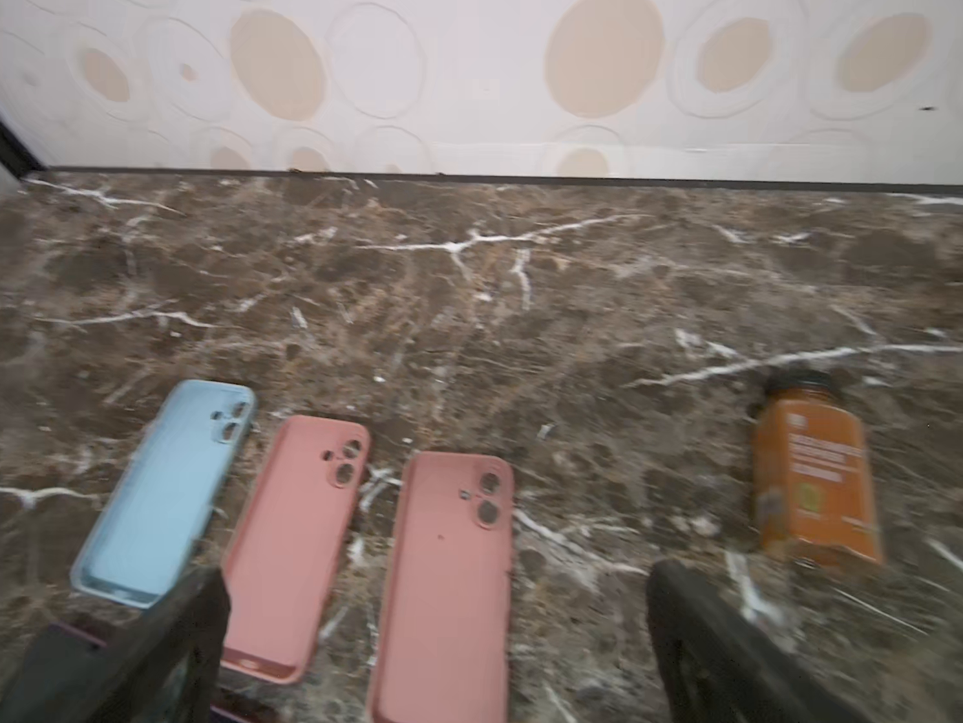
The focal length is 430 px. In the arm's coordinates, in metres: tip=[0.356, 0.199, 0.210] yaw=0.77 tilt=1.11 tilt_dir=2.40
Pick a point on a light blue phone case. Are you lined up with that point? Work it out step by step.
Light blue phone case: pixel (155, 516)
Where the gripper would land if it went straight down: (478, 648)
Gap right in the image ≈ -0.228 m
Gap up in the image ≈ 0.078 m
Image right, in the arm's axes = (cos(yaw), sin(yaw)) = (cos(0.77), sin(0.77)) = (0.718, 0.696)
Image up, in the arm's axes = (-sin(yaw), cos(yaw)) = (-0.696, 0.718)
Move = gap right × image right + gap up × image up = -0.228 × (0.718, 0.696) + 0.078 × (-0.696, 0.718) = (-0.218, -0.103) m
Goal = tip + move = (0.356, 0.199) + (-0.218, -0.103) = (0.138, 0.096) m
Distance to move = √((-0.218)² + (-0.103)²) = 0.241 m
Lined up (within 0.02 m)? 0.241 ≥ 0.02, so no
